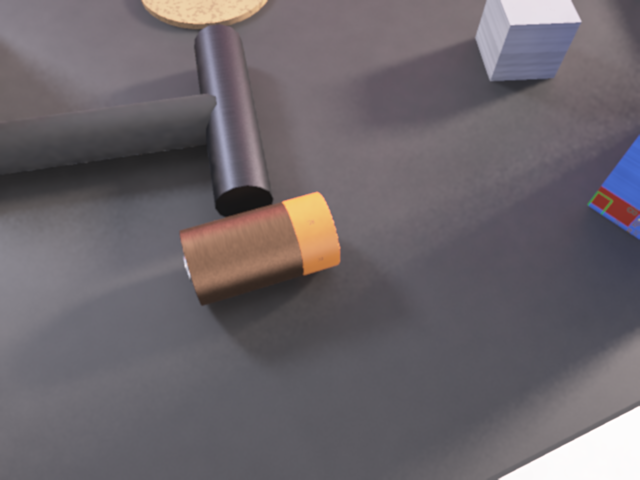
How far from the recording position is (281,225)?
8.72 inches

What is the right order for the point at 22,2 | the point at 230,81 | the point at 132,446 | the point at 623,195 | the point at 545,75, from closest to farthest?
1. the point at 132,446
2. the point at 623,195
3. the point at 230,81
4. the point at 545,75
5. the point at 22,2

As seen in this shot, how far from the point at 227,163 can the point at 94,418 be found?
118 millimetres

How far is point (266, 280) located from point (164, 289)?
50mm

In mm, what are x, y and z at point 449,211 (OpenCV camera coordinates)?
(63, -14, 266)

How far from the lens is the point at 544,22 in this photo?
28.2 centimetres

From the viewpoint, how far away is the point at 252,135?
259 millimetres

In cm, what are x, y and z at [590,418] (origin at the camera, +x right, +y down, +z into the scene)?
(10.6, 7.0, 21.6)

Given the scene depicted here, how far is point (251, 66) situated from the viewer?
317 millimetres

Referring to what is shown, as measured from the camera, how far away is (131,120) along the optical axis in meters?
0.261

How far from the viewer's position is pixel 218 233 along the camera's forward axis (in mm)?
219

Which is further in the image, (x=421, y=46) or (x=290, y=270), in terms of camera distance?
(x=421, y=46)

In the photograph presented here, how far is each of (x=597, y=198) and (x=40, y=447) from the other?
26.3 centimetres

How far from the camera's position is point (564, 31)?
0.287 metres

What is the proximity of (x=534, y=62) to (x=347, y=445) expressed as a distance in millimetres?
228

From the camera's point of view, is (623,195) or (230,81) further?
(230,81)

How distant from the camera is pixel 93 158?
0.878 feet
